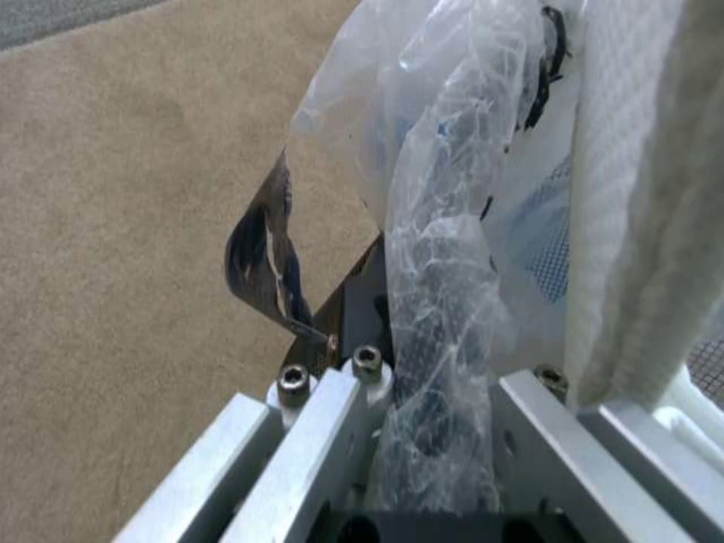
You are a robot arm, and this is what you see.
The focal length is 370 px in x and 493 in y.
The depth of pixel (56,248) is forty-four centimetres.
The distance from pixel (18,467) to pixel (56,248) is nineteen centimetres.
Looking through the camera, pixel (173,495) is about seven centimetres away.
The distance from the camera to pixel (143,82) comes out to fifty-eight centimetres.
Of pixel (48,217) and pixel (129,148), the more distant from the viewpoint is pixel (129,148).
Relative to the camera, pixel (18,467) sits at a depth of thirty-five centimetres.
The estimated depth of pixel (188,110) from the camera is fifty-nine centimetres.
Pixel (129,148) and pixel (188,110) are ten centimetres apart.
